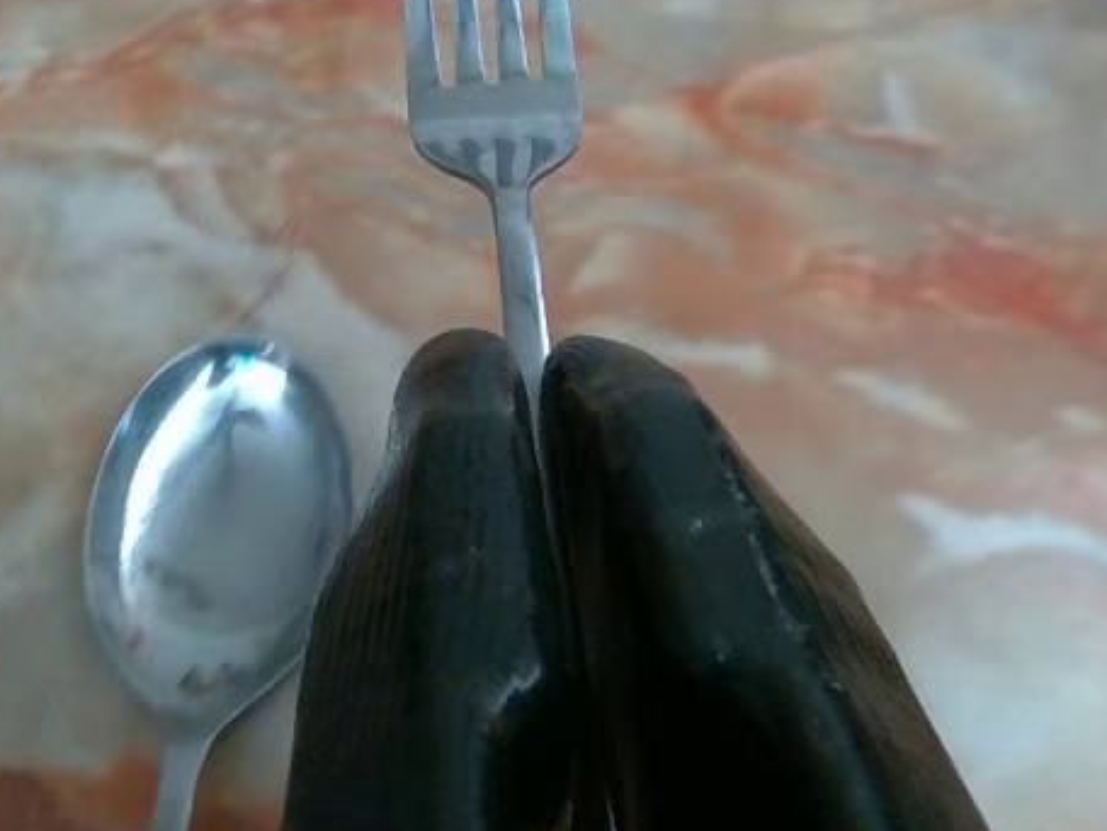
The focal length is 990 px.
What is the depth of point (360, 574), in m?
0.067
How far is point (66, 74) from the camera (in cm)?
26.5
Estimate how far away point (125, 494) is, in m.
0.156
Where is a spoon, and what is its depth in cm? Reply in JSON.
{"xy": [222, 509], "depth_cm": 15.7}
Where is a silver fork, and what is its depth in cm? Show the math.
Position in the image: (503, 132)
Edges: (414, 138), (580, 117)
Size in the image = √((580 − 414)² + (138 − 117)²) = 167 px
Actual size ≈ 2.3 cm
Depth = focal length × actual size ÷ size in the image = 990 × 2.3 ÷ 167 = 13.6 cm
